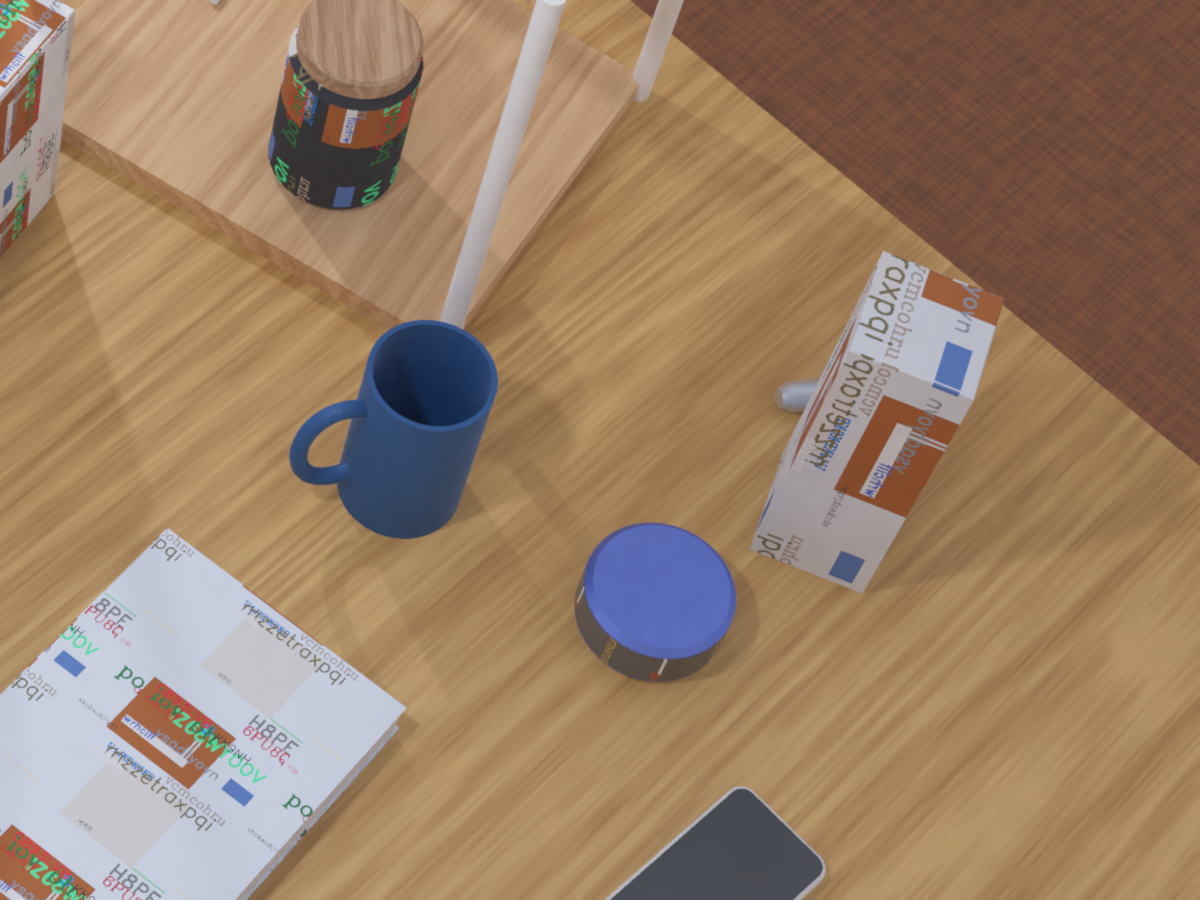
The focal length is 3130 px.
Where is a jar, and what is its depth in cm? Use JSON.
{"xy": [346, 101], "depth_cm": 172.6}
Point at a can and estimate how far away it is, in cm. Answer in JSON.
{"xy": [654, 602], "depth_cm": 169.4}
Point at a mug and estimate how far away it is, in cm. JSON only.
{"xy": [398, 453], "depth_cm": 165.2}
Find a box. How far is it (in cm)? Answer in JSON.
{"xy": [877, 421], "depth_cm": 163.8}
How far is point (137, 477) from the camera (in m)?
1.707
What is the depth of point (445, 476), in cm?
167.5
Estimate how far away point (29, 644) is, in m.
1.640
